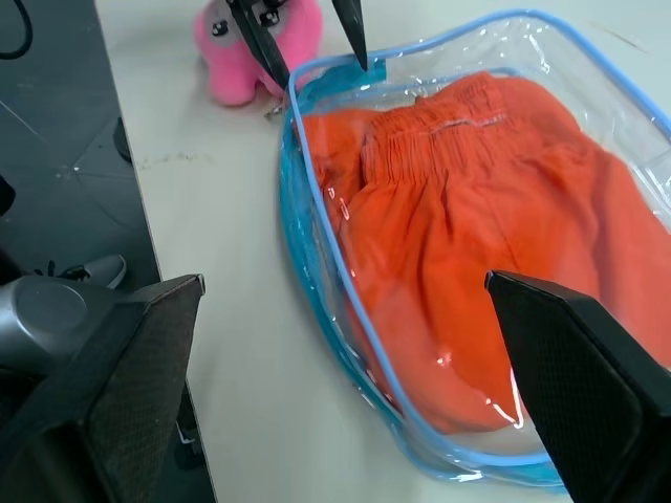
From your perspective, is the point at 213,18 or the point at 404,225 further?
the point at 213,18

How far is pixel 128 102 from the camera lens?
1.057ft

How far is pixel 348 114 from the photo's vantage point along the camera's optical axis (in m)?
0.27

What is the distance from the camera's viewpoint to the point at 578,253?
21.0 cm

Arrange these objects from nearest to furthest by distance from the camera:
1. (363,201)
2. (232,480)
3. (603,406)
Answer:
(603,406) < (232,480) < (363,201)

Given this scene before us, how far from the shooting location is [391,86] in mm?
298

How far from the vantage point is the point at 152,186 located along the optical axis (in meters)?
0.27

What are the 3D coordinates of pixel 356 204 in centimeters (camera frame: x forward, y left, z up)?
(22.5, -1.5, 2.5)

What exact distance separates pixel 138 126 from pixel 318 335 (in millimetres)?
217

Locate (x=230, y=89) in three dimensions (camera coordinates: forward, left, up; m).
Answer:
(0.298, 0.072, 0.117)

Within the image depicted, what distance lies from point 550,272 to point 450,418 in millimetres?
90

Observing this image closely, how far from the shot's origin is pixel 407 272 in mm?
208

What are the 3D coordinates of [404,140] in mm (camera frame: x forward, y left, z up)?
(245, -44, 65)

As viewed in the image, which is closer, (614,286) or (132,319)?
(132,319)

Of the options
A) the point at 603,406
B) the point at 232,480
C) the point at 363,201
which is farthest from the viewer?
the point at 363,201

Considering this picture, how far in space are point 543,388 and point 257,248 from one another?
17.6 cm

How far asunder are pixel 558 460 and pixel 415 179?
177mm

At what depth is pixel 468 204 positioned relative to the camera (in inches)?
8.69

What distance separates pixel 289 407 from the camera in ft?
0.60

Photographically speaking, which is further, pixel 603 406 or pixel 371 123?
pixel 371 123

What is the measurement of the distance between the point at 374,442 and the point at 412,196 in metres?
0.13

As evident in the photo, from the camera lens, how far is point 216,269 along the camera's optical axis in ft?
0.74

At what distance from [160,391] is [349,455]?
0.12m
